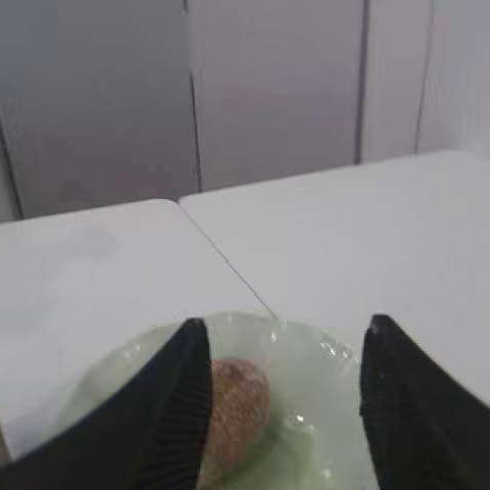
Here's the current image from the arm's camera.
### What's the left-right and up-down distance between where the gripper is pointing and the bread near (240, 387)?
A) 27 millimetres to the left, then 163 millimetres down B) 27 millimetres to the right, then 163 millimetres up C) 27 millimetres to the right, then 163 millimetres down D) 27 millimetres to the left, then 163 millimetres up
A) 27 millimetres to the left, then 163 millimetres down

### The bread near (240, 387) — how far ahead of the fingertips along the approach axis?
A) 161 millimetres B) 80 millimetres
A) 161 millimetres

